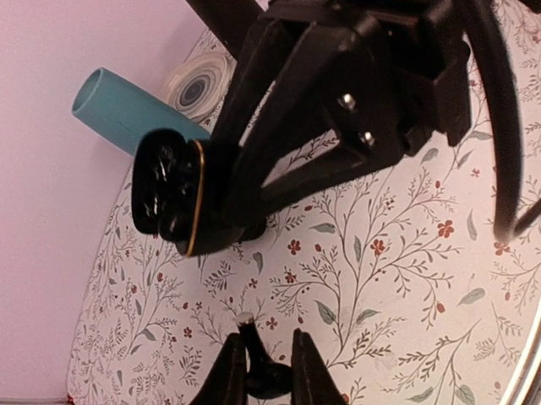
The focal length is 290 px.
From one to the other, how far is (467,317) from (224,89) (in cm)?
48.5

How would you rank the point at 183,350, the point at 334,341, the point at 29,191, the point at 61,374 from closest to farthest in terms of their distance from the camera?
the point at 334,341 → the point at 183,350 → the point at 29,191 → the point at 61,374

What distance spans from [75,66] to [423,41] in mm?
578

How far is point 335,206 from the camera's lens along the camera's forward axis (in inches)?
12.60

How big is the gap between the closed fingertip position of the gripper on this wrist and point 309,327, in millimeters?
217

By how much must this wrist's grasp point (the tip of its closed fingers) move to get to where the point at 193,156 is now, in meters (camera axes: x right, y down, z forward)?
(-0.028, -0.068, 0.011)

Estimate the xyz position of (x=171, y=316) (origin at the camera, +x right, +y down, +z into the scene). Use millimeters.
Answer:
(-144, 176, 389)

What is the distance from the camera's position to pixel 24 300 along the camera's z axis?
0.421 meters

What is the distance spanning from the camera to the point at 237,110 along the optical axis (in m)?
0.119

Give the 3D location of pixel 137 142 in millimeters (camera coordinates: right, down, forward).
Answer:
(-170, -74, 345)

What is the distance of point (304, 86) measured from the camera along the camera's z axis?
0.085 metres

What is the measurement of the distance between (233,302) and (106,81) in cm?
31.3

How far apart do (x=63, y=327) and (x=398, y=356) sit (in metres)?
0.664

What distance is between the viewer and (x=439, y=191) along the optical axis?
264 millimetres

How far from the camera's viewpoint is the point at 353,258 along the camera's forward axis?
0.290 m

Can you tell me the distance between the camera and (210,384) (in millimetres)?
62

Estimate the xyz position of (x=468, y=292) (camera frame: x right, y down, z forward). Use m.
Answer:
(0.190, 0.089, 0.219)

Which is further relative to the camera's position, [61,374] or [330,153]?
[61,374]

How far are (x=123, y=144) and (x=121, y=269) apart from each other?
26.4cm

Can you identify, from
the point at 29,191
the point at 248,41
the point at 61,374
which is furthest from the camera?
the point at 61,374

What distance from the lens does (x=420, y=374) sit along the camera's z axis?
0.215 meters

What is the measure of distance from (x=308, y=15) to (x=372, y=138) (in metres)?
0.053

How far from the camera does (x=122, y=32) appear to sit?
1.553 ft

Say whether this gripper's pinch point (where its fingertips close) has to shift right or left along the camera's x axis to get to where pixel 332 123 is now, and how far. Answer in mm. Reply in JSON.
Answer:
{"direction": "right", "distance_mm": 25}

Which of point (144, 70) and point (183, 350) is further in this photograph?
point (144, 70)

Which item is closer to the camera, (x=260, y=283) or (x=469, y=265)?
(x=469, y=265)

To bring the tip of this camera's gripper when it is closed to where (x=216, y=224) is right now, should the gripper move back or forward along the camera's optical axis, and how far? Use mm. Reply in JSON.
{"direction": "forward", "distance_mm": 21}
